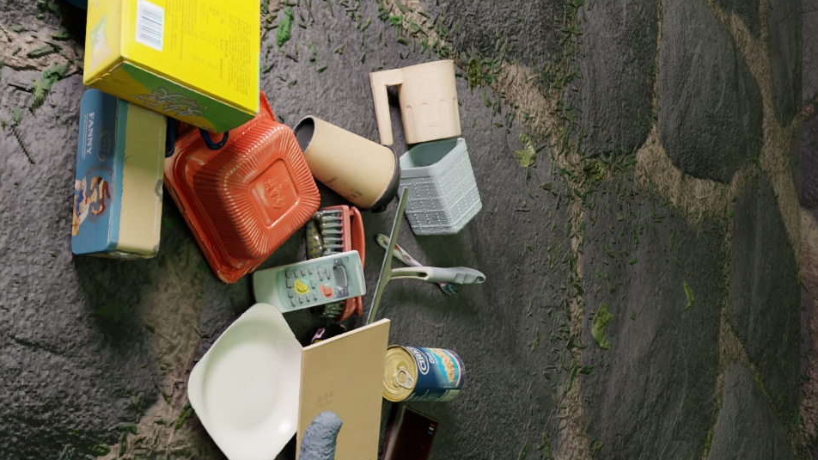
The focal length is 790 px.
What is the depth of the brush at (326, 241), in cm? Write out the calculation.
Edge pixels: (336, 205), (336, 322)
Physical size across the line of sight ≈ 14.8 cm
Size in pixels = 322 − 205 = 117 px
Depth = focal length × physical size ÷ size in pixels = 790 × 14.8 ÷ 117 = 99.9 cm
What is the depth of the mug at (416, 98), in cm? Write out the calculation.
Edge pixels: (374, 111), (457, 97)
Physical size across the line of sight ≈ 11.7 cm
Size in pixels = √((457 − 374)² + (111 − 97)²) = 84 px
Depth = focal length × physical size ÷ size in pixels = 790 × 11.7 ÷ 84 = 110.0 cm
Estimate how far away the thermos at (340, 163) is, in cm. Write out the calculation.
Edge pixels: (294, 133), (399, 177)
Physical size across the line of sight ≈ 14.4 cm
Size in pixels = √((399 − 294)² + (177 − 133)²) = 114 px
Depth = focal length × physical size ÷ size in pixels = 790 × 14.4 ÷ 114 = 99.8 cm
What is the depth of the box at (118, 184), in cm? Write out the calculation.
Edge pixels: (122, 99), (112, 258)
Physical size across the line of sight ≈ 15.7 cm
Size in pixels = √((122 − 112)² + (258 − 99)²) = 159 px
Depth = focal length × physical size ÷ size in pixels = 790 × 15.7 ÷ 159 = 78.0 cm
